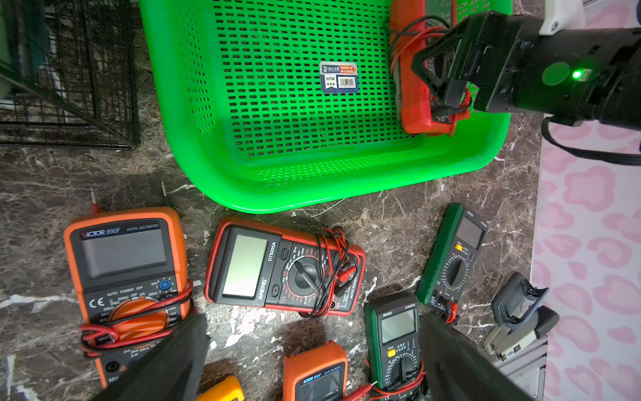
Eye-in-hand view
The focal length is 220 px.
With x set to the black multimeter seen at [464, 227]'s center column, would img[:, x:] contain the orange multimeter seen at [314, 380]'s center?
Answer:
no
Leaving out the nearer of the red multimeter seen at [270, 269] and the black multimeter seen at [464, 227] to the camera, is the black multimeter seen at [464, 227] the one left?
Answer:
yes
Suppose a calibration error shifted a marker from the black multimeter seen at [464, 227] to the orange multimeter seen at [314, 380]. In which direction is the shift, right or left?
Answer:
left
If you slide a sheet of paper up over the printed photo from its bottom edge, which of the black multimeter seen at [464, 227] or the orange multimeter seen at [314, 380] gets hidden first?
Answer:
the orange multimeter
